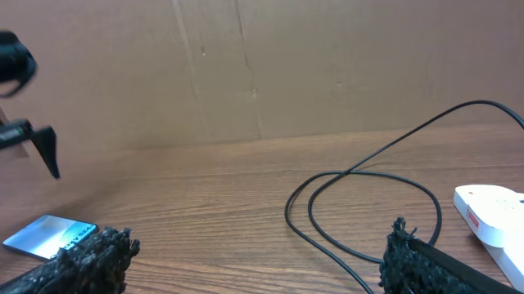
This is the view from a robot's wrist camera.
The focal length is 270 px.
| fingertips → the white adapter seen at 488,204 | 11.9in |
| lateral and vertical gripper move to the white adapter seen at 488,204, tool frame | right: 9.4in, down: 3.9in |
